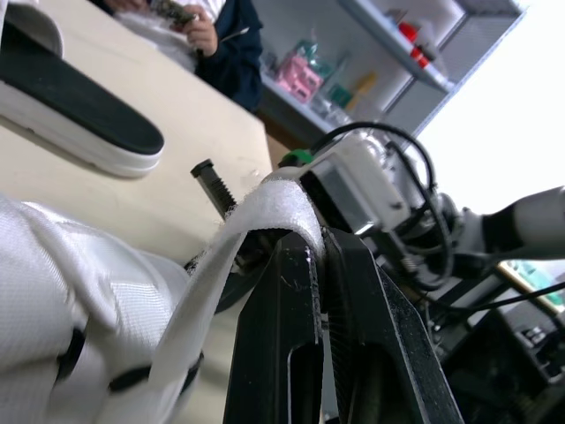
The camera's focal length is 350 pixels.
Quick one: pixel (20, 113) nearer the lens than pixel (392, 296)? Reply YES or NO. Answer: NO
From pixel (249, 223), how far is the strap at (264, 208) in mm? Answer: 6 mm
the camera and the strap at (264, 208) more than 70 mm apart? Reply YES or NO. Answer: YES
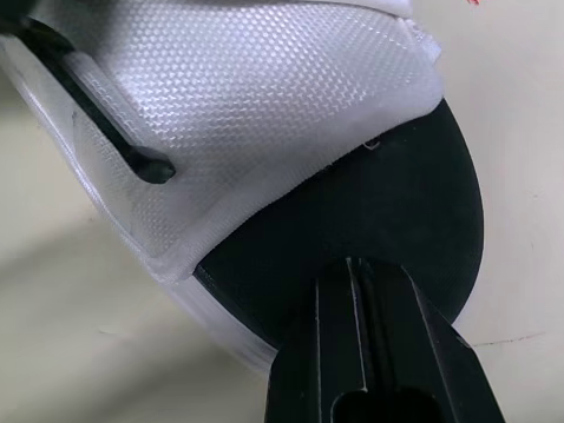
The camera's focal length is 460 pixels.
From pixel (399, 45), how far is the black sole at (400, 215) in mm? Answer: 36 mm
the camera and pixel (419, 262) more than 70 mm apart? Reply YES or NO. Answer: YES
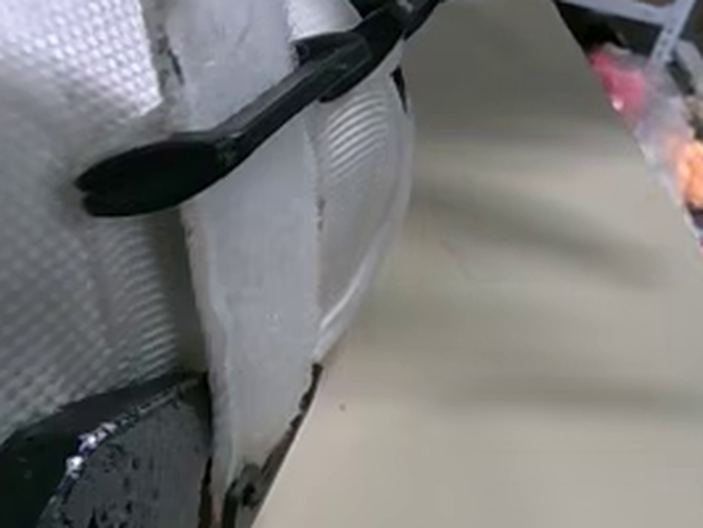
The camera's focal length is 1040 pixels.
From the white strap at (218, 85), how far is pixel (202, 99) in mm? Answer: 3 mm
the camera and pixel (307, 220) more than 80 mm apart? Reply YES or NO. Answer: YES
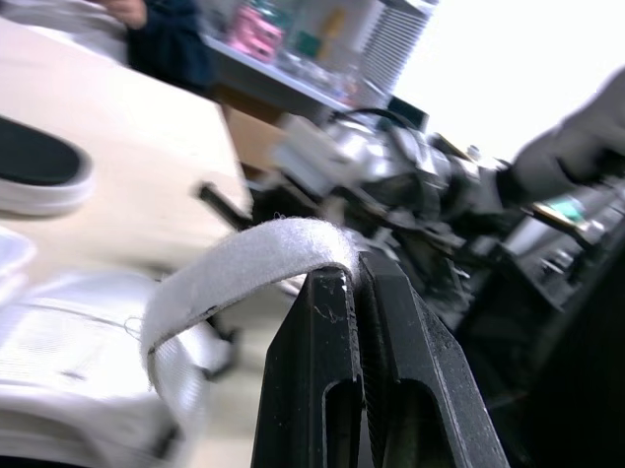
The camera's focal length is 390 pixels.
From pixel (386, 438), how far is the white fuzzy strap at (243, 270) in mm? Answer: 41 mm
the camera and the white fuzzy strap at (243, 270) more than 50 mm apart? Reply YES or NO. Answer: YES
